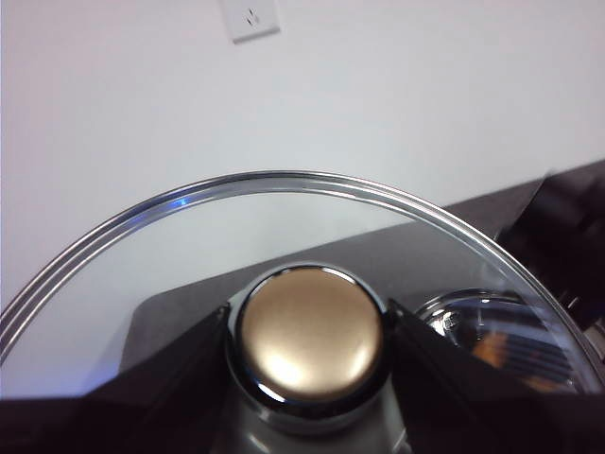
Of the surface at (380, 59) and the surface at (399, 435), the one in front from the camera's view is the surface at (399, 435).
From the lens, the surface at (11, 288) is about 80.0 centimetres away.
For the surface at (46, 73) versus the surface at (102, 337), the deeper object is the surface at (102, 337).
